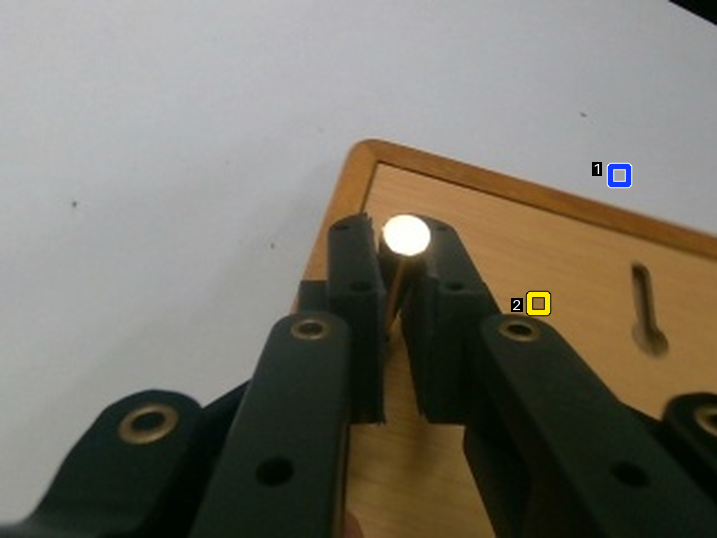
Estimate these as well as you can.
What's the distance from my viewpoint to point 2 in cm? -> about 15.1 centimetres
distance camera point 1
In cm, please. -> about 20.6 centimetres
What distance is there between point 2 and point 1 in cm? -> about 9.2 centimetres
